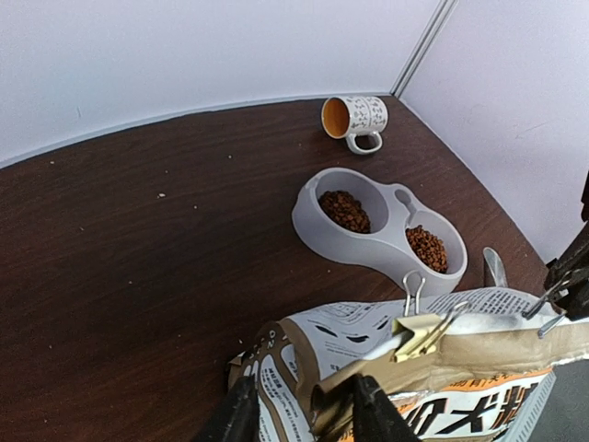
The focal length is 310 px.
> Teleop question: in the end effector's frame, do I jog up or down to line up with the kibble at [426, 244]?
Down.
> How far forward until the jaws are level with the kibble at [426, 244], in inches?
14.4 in.
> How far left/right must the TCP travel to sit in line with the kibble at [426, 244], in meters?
Right 0.197 m.
